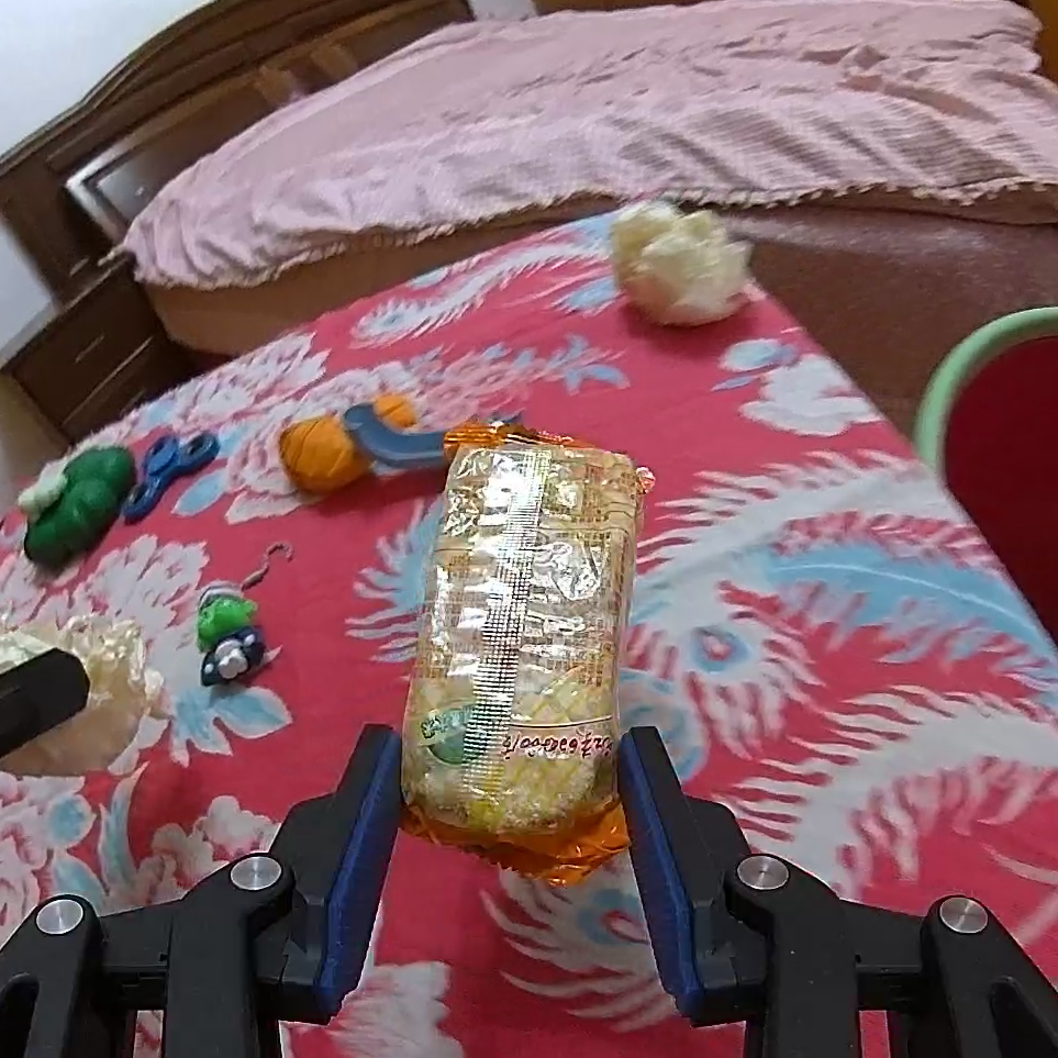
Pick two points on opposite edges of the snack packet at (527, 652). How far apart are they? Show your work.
Real size ≈ 3.8 cm
Edges: (417, 645), (619, 658)
Size in the image = √((619 − 417)² + (658 − 645)²) = 202 px
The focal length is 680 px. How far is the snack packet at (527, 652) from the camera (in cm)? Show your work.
Distance from the camera = focal length × real size / size in the image = 680 × 3.8 / 202 = 12.8 cm
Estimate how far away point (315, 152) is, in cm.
129.2
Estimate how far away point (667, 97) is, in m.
0.71
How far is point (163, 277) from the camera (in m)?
1.30
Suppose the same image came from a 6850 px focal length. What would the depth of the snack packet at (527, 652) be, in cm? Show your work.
Distance from the camera = focal length × real size / size in the image = 6850 × 3.8 / 202 = 128.9 cm
